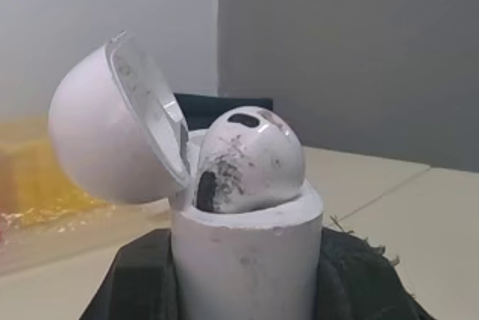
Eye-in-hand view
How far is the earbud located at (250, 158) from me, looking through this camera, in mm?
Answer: 74 millimeters
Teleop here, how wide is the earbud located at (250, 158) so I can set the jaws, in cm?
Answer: 1.4 centimeters
